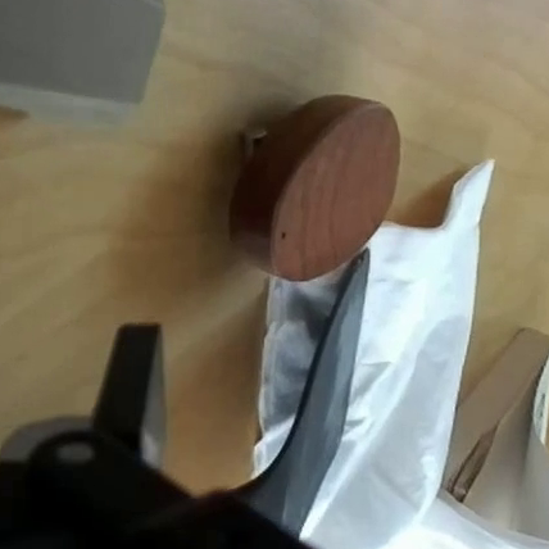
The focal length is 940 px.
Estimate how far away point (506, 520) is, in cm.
48.4
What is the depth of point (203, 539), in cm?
9.1
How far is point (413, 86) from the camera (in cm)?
35.8
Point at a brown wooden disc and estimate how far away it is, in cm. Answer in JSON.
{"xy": [314, 191], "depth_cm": 27.7}
